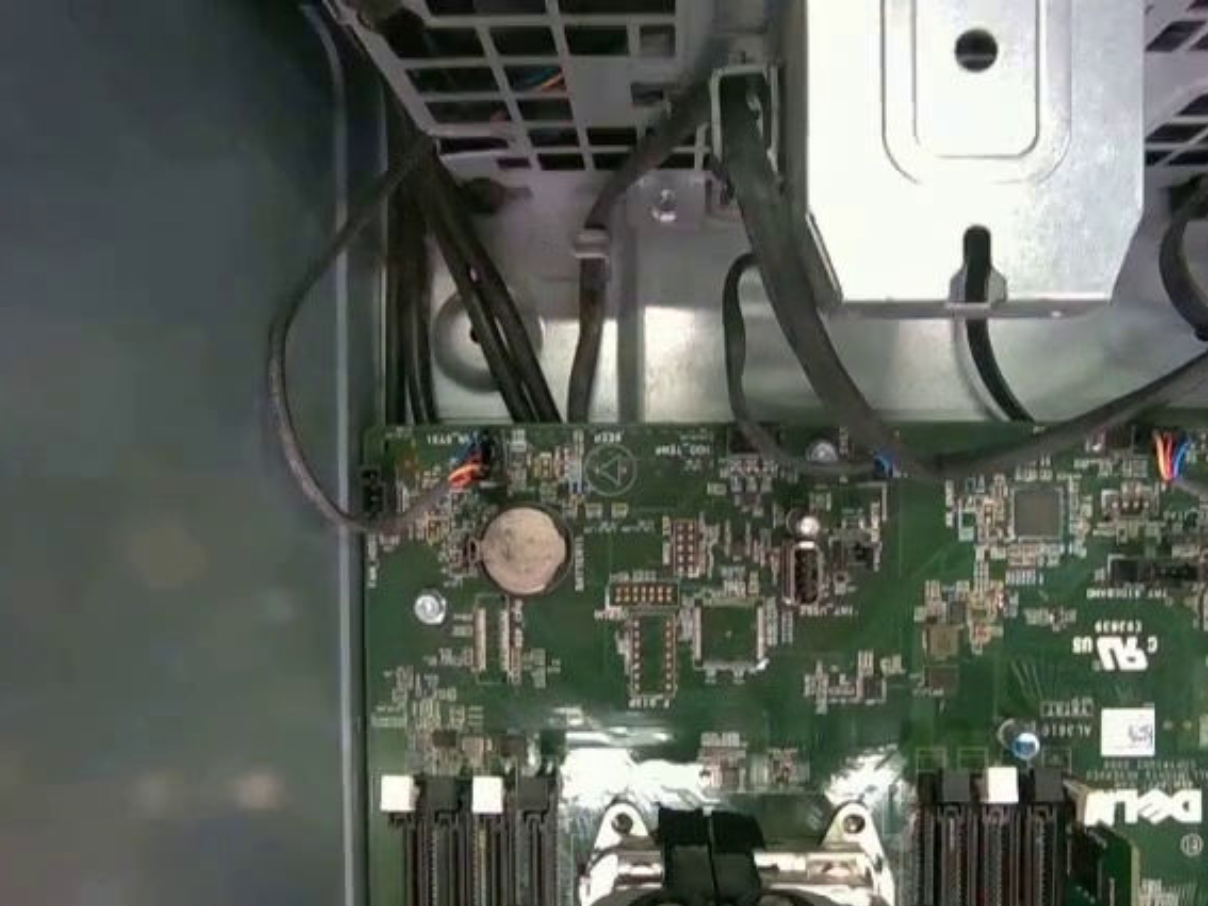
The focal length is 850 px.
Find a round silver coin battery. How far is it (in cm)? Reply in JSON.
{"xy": [520, 553], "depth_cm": 20.0}
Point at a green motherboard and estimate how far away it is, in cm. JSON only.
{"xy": [834, 617], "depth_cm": 20.5}
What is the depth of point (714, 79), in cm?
14.2
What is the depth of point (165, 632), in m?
0.131
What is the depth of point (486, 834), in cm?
20.4
